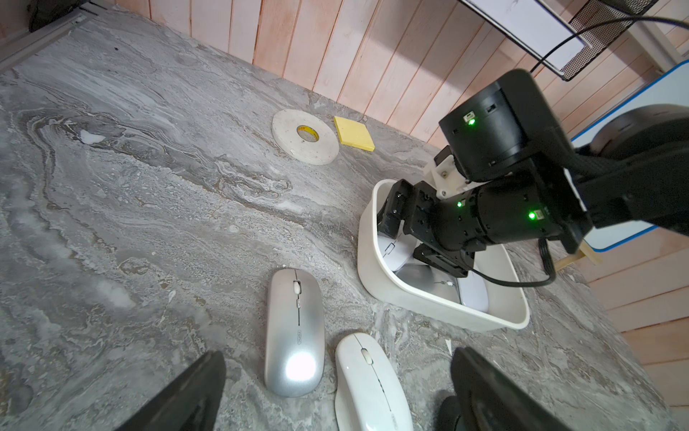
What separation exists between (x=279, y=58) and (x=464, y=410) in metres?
0.579

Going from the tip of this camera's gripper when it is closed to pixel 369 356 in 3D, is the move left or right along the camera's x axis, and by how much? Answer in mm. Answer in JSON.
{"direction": "right", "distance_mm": 30}

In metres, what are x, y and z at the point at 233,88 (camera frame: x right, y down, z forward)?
(-0.182, -0.214, 0.419)

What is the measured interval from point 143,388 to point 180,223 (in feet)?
0.455

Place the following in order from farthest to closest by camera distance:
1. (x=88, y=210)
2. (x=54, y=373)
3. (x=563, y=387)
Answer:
(x=563, y=387), (x=88, y=210), (x=54, y=373)

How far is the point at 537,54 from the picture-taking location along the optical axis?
1.248ft

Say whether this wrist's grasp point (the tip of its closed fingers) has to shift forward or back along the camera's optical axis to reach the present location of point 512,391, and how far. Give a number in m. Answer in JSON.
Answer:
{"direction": "back", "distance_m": 0.028}

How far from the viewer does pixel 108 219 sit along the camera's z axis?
229 millimetres

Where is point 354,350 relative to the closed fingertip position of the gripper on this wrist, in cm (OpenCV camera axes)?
(1.6, 6.8, 14.0)

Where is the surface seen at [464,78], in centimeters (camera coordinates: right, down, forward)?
(29.2, -30.6, 55.6)

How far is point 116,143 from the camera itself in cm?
27.4

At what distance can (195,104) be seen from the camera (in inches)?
14.16

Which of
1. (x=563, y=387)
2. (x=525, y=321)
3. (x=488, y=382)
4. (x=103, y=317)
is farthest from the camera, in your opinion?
(x=563, y=387)

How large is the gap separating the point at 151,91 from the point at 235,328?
1.090 feet

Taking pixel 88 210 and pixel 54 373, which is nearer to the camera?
pixel 54 373

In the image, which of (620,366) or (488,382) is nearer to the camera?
(488,382)

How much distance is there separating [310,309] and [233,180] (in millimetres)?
187

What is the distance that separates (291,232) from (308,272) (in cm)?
6.0

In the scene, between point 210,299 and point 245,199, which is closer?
point 210,299

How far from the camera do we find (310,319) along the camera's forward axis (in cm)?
22.9

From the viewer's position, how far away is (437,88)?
1.863 ft

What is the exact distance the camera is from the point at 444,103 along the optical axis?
596 mm

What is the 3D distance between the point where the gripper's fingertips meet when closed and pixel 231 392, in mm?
154

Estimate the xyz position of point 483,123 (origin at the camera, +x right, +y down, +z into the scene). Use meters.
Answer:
(0.100, -0.063, 0.166)

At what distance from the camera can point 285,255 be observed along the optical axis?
0.284m

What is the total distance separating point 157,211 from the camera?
0.252 meters

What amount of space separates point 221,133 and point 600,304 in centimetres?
84.4
